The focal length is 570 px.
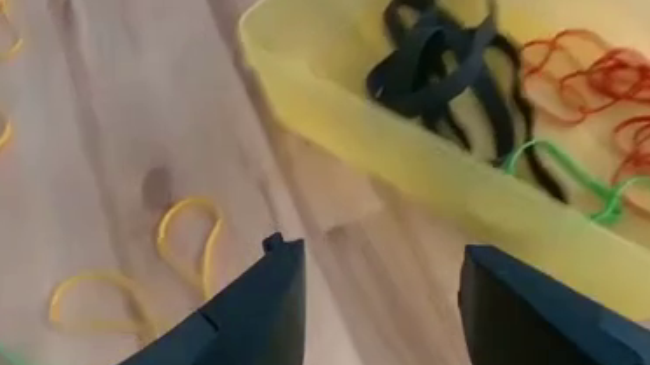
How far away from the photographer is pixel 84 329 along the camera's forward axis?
0.28m

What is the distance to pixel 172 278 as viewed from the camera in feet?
0.95

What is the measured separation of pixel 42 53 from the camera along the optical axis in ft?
1.23

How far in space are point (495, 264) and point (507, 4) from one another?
0.34 metres

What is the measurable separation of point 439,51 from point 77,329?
24.9 centimetres

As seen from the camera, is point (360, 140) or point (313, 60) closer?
point (360, 140)

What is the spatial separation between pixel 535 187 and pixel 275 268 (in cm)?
25.1

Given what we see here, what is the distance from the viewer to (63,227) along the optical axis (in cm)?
30.7

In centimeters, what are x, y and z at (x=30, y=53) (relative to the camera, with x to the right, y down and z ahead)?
(-19.4, -8.5, 37.4)

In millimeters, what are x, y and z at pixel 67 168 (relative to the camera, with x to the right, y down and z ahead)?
(-147, -8, 327)

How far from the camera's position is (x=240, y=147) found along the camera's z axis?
33.1 cm

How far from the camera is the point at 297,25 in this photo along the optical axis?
0.34 metres

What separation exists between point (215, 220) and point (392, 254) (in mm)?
95

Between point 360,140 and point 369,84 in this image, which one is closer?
point 360,140

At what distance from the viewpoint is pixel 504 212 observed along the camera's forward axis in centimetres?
25.9

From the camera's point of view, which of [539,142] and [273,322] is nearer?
[273,322]

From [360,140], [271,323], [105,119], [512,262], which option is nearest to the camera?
[271,323]

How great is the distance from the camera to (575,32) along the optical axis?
14.50 inches

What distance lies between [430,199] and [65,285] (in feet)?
0.63

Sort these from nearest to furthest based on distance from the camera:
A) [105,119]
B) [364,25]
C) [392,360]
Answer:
[392,360] → [105,119] → [364,25]

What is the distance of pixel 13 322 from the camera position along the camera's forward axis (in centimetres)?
28.1

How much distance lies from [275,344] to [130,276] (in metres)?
0.24

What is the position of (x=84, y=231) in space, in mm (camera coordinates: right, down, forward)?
(-128, 26, 306)
